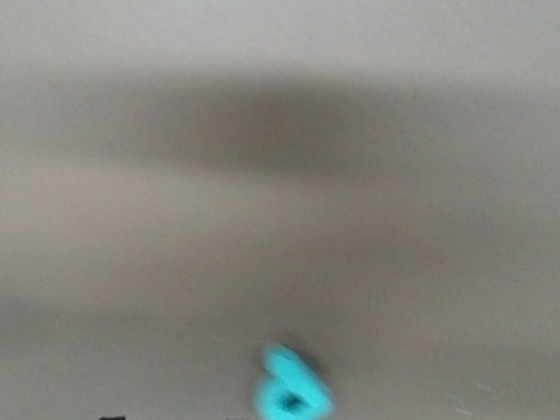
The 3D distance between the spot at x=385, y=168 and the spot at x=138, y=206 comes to 9.0 centimeters.
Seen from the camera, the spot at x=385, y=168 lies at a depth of 22.5 centimeters.
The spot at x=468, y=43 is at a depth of 21.3 centimeters.
